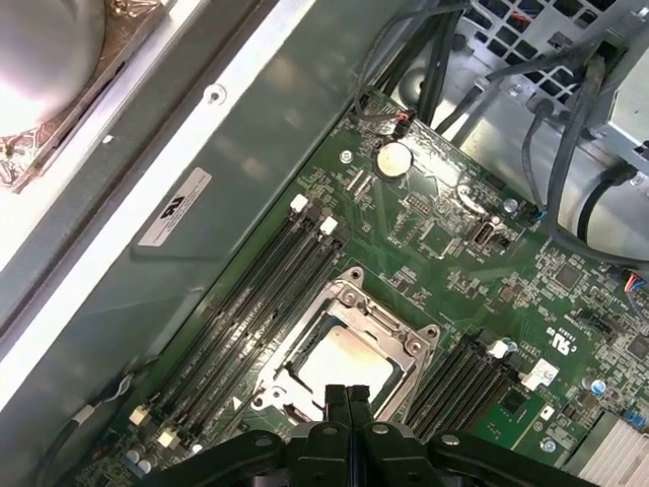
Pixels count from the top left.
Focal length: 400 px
From the lens, point x=59, y=133 is about 0.260 m away.
In this image, the depth of point x=172, y=103 is roughly 0.089 m.
Measured in 3D, the distance from point x=438, y=82 to point x=172, y=103 is 0.200 m.
Along the camera's viewing axis, point x=417, y=90 is 0.251 m out.
Measured point to point, point x=394, y=170 and point x=417, y=90 are 0.060 m apart.
In this image, the depth of point x=483, y=324 is roughly 0.234 m.
